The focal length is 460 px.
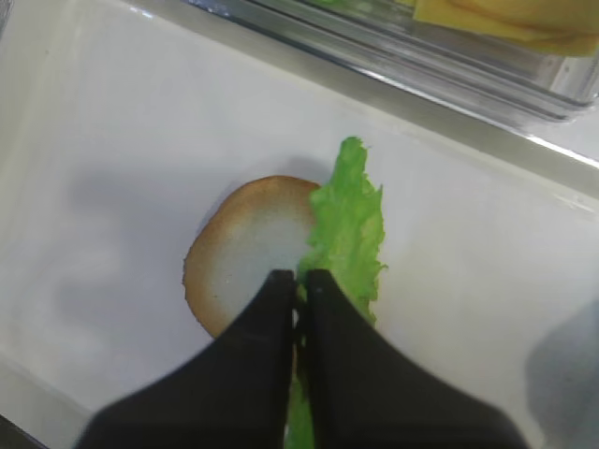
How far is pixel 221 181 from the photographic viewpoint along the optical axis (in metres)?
0.25

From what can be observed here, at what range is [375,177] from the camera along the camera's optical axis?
0.23 metres

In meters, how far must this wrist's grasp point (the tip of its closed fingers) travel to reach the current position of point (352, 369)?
0.05

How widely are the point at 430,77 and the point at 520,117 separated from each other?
4.0 centimetres

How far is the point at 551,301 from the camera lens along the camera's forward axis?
0.699 feet

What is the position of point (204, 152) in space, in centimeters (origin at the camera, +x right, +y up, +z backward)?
(-5.4, 3.2, -25.2)

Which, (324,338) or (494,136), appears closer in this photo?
(324,338)

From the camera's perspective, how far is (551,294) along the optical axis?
21.3cm

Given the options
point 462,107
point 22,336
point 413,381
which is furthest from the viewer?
point 22,336

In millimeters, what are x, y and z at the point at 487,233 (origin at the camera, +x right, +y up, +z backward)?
(88, -11, -219)

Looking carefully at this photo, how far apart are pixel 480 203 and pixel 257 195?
0.354 ft

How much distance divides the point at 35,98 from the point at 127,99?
62 mm

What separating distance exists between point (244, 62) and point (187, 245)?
105mm

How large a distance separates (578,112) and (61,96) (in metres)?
0.27

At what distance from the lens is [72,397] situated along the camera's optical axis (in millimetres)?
275

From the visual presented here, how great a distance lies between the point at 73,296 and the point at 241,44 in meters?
0.18

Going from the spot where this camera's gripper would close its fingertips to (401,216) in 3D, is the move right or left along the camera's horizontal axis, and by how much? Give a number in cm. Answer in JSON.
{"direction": "right", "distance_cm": 5.0}

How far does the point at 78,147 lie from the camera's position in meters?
0.27

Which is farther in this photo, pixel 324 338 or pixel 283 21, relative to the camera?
pixel 283 21

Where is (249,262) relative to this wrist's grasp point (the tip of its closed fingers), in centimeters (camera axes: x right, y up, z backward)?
(-2.6, -0.1, -10.6)

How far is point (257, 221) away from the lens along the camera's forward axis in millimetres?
228

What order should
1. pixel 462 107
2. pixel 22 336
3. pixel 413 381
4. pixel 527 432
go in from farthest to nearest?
pixel 22 336 → pixel 527 432 → pixel 462 107 → pixel 413 381

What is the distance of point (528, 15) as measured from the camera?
17.7 cm

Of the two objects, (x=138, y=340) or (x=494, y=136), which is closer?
(x=494, y=136)

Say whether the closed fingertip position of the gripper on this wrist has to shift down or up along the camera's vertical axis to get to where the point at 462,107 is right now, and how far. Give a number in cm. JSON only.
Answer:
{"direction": "up", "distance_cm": 6.9}

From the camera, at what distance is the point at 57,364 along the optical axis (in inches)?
10.92

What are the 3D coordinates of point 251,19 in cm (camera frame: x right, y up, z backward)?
(-2.4, 9.1, -21.8)
